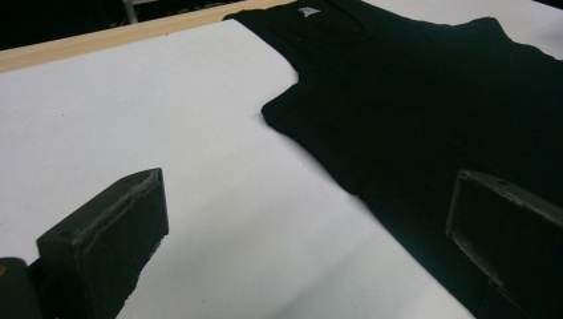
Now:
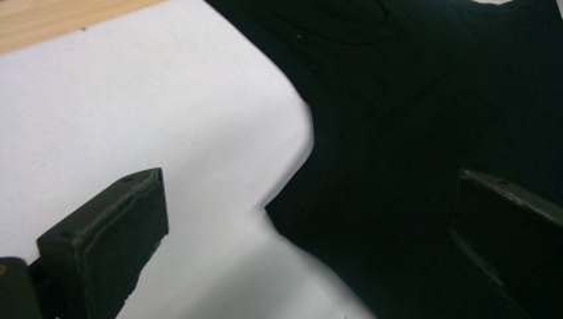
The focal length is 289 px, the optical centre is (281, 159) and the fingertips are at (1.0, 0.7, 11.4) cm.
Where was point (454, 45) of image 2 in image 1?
[411, 46]
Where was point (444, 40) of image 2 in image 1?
[403, 43]
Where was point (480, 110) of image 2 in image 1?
[420, 80]
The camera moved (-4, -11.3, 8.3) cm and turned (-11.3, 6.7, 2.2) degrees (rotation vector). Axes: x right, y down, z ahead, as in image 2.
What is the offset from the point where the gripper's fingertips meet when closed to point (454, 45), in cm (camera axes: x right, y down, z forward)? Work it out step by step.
Same point in image 1: (411, 46)
Lens distortion: small
With the camera's turn undone = (411, 46) rotated by (11.3, -6.7, -2.2) degrees = (378, -24)
Disparity in x = 378 - 454 = -76 px
Pixels from centre = 378 - 281 = 97 px
Depth = (focal length * move right - pixels from centre * move ahead) / disparity = (289 * (-4) - 97 * 8.3) / (-76) = (-1156 - 805.1) / (-76) = -1961.1 / (-76) = 25.8 cm
Right of the camera ~ 15.6 cm
Down from the camera ~ -10.3 cm
Offset = (right, down, depth) - fingertips = (15.6, -10.3, 25.8) - (1.0, 0.7, 11.4) = (14.6, -11.0, 14.4) cm
Is that point where the fingertips would close? no
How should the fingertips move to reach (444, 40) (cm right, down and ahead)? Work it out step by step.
Same point in image 1: (403, 43)
Lens distortion: small
With the camera's turn undone = (403, 43) rotated by (11.3, -6.7, -2.2) degrees = (370, -27)
Disparity in x = 370 - 444 = -74 px
Pixels from centre = 370 - 281 = 89 px
Depth = (focal length * move right - pixels from centre * move ahead) / disparity = (289 * (-4) - 89 * 8.3) / (-74) = (-1156 - 738.7) / (-74) = -1894.7 / (-74) = 25.6 cm
Right of the camera ~ 14.5 cm
Down from the camera ~ -10.7 cm
Offset = (right, down, depth) - fingertips = (14.5, -10.7, 25.6) - (1.0, 0.7, 11.4) = (13.5, -11.4, 14.2) cm
Is that point where the fingertips would close? no
